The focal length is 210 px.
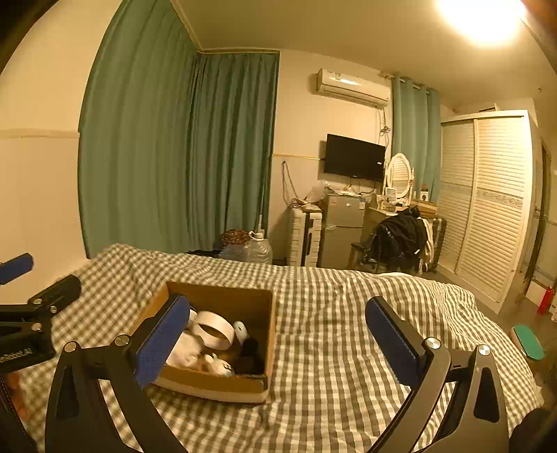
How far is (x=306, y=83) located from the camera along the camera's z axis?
6.689ft

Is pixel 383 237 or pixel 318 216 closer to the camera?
pixel 383 237

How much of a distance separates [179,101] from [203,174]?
2.905ft

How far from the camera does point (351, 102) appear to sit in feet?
6.896

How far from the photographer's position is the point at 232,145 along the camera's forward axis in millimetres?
2246

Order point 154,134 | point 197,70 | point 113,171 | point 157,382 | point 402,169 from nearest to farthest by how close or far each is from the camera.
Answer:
point 157,382 → point 113,171 → point 154,134 → point 197,70 → point 402,169

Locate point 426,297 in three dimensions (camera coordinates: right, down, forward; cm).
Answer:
(35.4, 15.2, 40.8)

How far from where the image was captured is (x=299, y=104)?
2111 mm

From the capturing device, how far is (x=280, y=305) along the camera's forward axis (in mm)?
464

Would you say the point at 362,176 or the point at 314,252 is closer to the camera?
the point at 314,252

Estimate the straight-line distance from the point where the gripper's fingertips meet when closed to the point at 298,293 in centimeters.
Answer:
37.8

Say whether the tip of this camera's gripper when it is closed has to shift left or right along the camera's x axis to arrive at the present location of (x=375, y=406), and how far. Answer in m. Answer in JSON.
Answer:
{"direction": "right", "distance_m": 0.134}

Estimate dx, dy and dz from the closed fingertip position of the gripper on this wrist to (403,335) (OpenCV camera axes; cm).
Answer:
(5.0, 0.5, -5.9)

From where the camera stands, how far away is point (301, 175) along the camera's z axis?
7.549 ft

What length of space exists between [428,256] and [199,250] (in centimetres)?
238.0

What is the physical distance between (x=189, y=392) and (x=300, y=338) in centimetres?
23.8

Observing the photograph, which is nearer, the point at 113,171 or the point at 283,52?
the point at 113,171

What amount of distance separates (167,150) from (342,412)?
80.18 inches

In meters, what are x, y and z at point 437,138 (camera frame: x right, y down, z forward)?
(2.185, -1.306, 2.133)

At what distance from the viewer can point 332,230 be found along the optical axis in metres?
2.051

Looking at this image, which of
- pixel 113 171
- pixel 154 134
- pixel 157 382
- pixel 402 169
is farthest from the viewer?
pixel 402 169

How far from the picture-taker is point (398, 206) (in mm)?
2143

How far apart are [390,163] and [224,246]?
217.9 cm

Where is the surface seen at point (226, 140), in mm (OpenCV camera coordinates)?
(-580, -1037, 2193)

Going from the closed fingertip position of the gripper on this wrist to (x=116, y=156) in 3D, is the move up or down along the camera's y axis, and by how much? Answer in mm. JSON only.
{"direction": "up", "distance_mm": 480}

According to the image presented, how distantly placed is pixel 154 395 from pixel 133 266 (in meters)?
0.314

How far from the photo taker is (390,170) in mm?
2246
